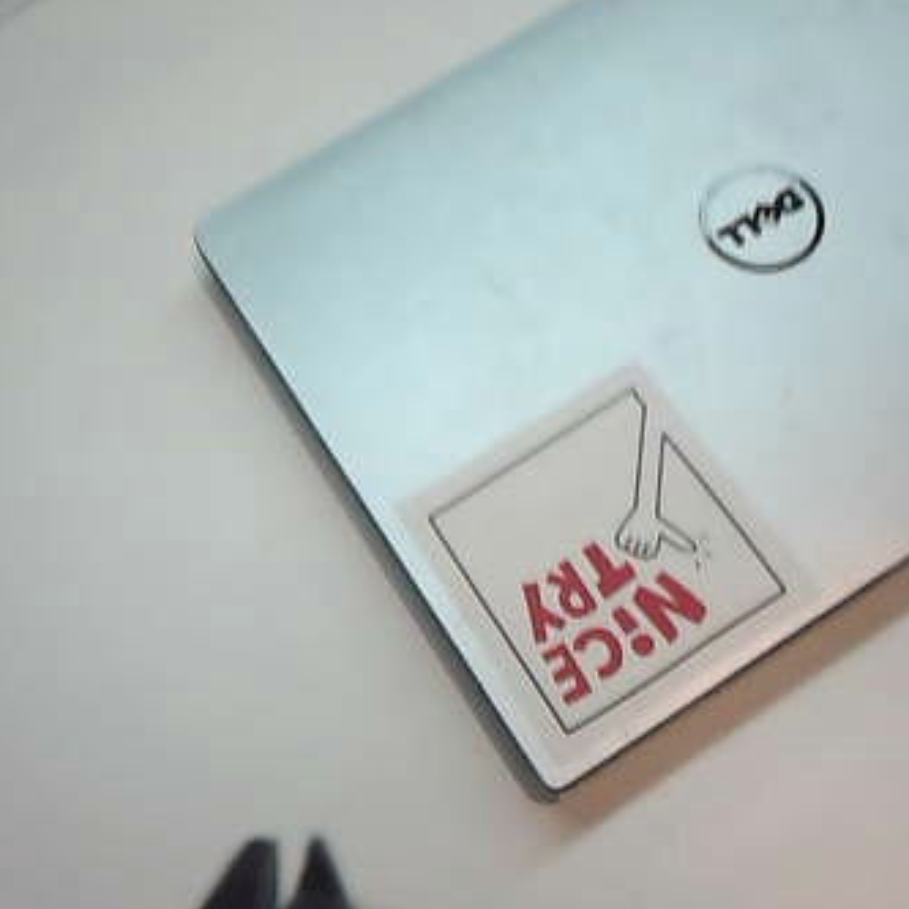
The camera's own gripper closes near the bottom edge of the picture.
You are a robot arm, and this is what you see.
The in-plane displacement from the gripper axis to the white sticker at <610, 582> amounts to 7 cm right and 15 cm down.
